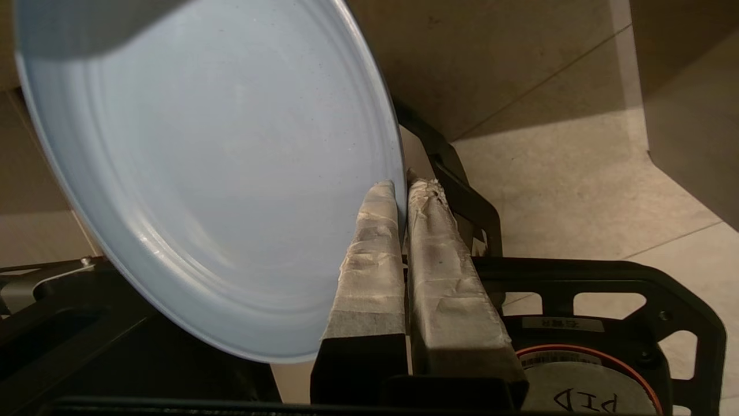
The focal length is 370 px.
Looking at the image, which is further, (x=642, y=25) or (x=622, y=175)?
(x=622, y=175)

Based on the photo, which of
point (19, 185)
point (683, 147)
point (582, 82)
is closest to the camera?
point (683, 147)

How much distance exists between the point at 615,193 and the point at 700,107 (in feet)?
0.917

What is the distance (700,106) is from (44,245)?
4.257 ft

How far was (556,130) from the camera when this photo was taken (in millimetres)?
590

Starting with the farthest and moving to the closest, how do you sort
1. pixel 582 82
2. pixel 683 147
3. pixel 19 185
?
pixel 19 185 > pixel 582 82 > pixel 683 147

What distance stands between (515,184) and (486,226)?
0.737 ft

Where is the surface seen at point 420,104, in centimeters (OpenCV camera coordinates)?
(8.6, -18.3, 63.9)

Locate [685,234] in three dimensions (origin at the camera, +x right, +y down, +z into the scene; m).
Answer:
(0.507, 0.035, 0.597)

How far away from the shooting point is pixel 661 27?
38.9 centimetres

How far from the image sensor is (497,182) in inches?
25.74

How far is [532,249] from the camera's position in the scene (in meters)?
0.691

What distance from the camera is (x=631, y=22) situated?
491 millimetres

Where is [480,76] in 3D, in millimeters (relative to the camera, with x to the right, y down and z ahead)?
(174, -215, 591)

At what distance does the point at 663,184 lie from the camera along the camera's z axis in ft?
1.885

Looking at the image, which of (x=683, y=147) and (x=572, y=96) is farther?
(x=572, y=96)

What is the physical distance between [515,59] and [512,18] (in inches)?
2.26

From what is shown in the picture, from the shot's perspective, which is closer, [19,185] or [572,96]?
[572,96]

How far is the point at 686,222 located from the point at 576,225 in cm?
15.6

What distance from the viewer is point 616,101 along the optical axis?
0.547 metres

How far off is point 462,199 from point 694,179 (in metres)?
0.245

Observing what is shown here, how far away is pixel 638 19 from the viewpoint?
1.514 ft

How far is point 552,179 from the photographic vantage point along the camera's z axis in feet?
2.047
